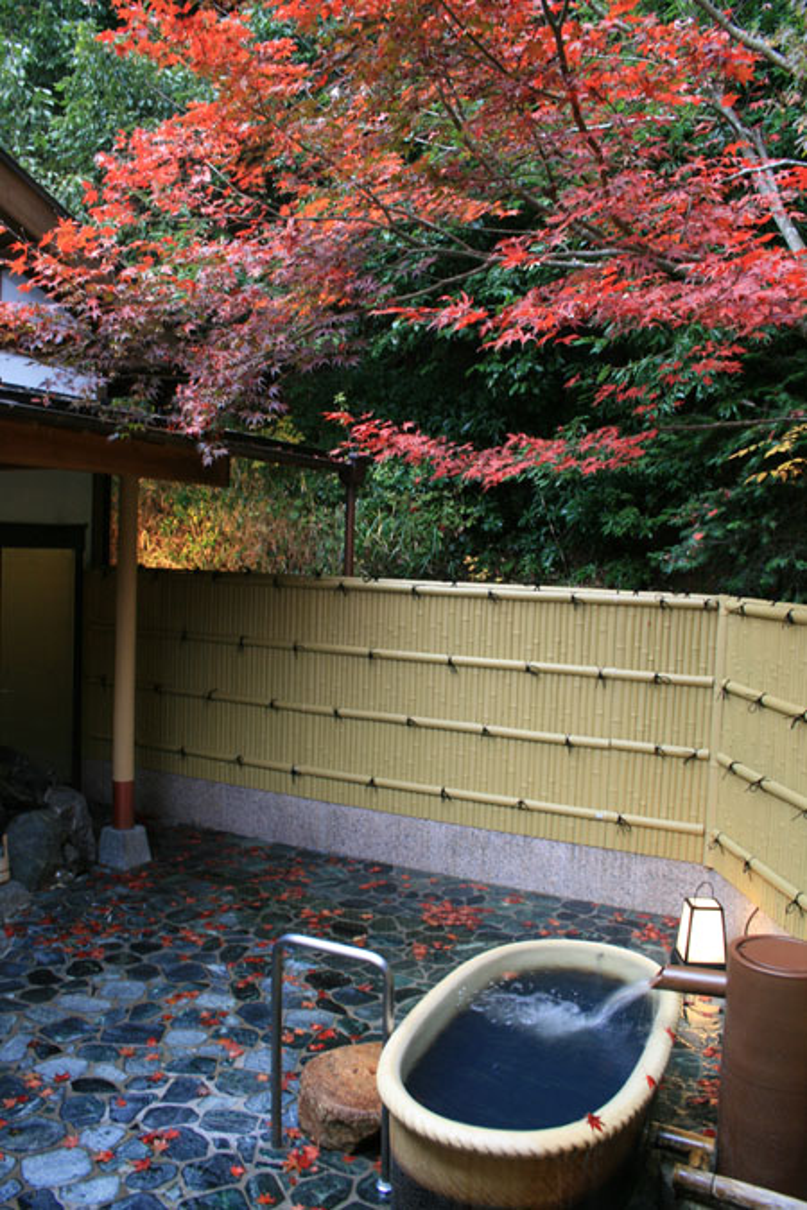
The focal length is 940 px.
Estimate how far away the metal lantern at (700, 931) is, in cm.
449.2
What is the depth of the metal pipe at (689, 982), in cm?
356.1
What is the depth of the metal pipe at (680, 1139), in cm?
351.8
